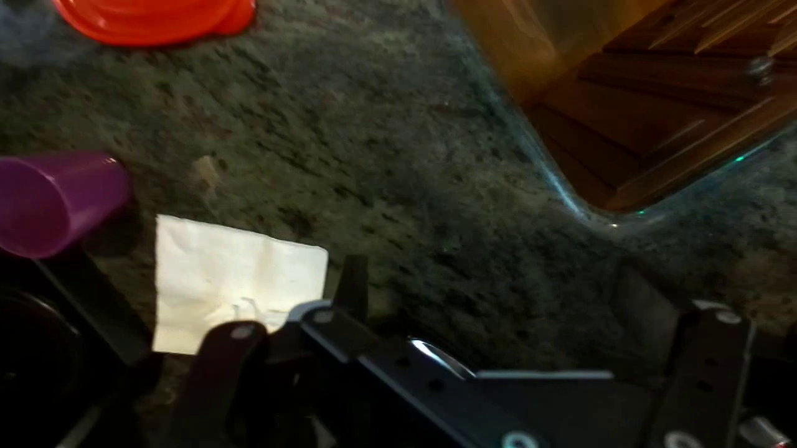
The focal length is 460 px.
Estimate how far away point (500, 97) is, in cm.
35.9
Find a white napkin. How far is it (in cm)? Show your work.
Location: (240, 267)
Edge pixels: (155, 283), (321, 298)
Apparent size = √((321 - 155)² + (298 - 283)²) = 167 px
Actual size ≈ 15.8 cm
Depth = focal length · actual size / apparent size = 460 · 15.8 / 167 = 43.5 cm
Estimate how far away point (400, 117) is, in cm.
37.0
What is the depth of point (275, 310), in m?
0.434
